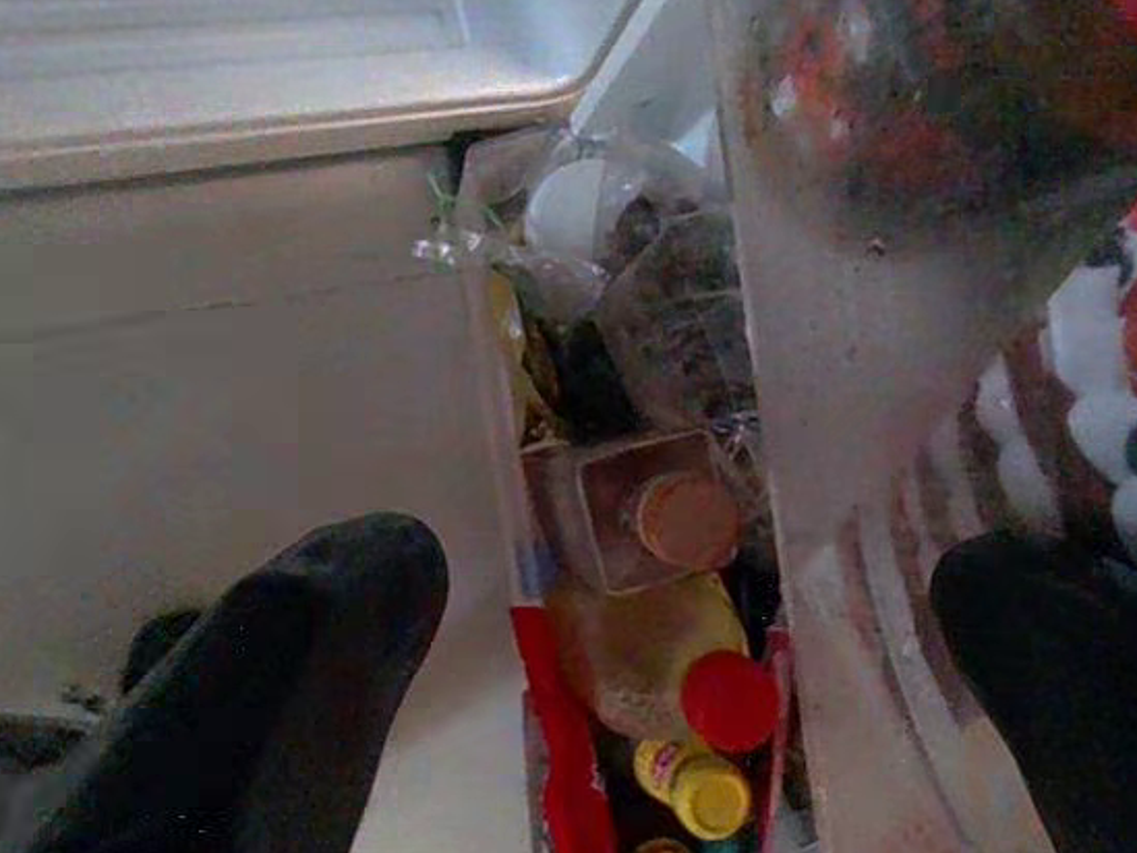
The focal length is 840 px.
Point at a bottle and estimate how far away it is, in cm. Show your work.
Position in the image: (678, 771)
Endpoints: (672, 804), (717, 756)
Span in the image = sqrt((717 - 672)^2 + (804 - 756)^2) = 66 px
Actual span ≈ 2.8 cm
Distance = focal length * actual span / span in the image = 840 * 2.8 / 66 = 35.6 cm
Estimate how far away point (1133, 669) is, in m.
0.069
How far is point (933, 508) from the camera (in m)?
0.119
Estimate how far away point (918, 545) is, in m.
0.122
